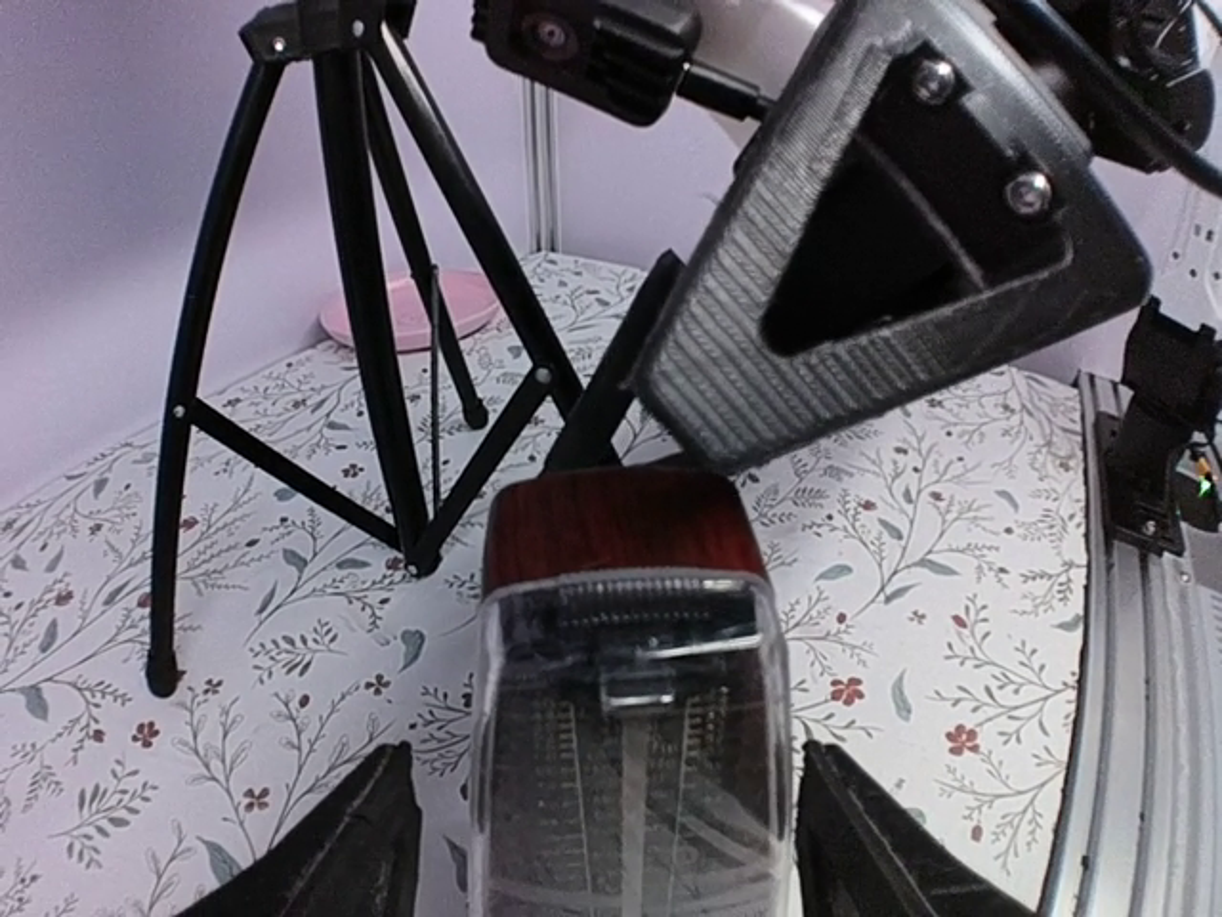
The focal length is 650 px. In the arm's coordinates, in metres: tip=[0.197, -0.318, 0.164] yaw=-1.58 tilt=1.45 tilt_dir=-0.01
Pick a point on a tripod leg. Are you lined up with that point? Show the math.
Tripod leg: at (163, 673)
Spot straight below the gripper: (607, 779)
Offset right in the picture ≈ -0.222 m
Offset up in the picture ≈ 0.110 m
Picture right, in the arm's axes = (cos(yaw), sin(yaw)) = (cos(-1.58), sin(-1.58)) = (-0.009, -1.000)
Picture up, in the arm's axes = (-sin(yaw), cos(yaw)) = (1.000, -0.009)
Move = offset right × picture right + offset up × picture up = -0.222 × (-0.009, -1.000) + 0.110 × (1.000, -0.009) = (0.112, 0.221) m
Goal = tip + move = (0.197, -0.318) + (0.112, 0.221) = (0.309, -0.097) m
Distance to move = √(0.112² + 0.221²) = 0.248 m
Lined up (within 0.02 m)? 0.248 ≥ 0.02, so no
